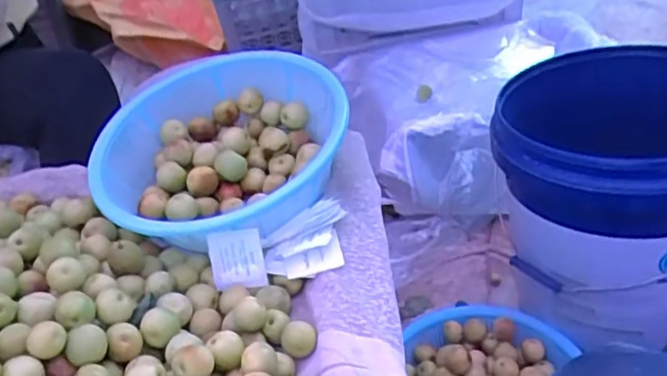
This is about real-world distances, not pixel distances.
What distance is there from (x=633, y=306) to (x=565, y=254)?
0.338ft

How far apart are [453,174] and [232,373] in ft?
2.442

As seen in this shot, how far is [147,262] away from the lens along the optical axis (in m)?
0.619

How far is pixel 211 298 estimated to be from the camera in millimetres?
598

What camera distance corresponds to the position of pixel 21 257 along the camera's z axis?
0.581 metres

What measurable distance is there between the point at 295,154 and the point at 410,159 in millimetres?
425

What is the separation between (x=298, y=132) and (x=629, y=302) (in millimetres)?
457

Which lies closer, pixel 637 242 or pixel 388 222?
pixel 637 242

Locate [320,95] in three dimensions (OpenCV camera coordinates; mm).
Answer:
(-15, -106, 743)

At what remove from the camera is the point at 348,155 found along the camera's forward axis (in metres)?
0.750

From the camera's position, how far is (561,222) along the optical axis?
2.547 feet

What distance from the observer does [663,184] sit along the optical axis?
2.283 ft

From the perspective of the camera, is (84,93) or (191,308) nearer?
(191,308)

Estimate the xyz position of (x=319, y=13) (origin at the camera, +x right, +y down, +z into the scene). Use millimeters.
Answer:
(-27, -337, 1249)

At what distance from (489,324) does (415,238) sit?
0.307 metres

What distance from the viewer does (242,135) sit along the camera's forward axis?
723 millimetres

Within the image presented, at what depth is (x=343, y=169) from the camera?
727mm

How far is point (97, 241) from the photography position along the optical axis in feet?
2.015

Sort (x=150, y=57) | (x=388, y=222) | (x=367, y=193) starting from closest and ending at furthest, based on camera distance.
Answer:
(x=367, y=193) < (x=388, y=222) < (x=150, y=57)

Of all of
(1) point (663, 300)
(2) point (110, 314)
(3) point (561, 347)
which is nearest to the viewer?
(2) point (110, 314)

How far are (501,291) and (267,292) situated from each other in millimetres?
670

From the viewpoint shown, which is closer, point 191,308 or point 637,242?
point 191,308

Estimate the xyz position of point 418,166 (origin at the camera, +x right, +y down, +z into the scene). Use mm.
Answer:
(150, -37, 1136)
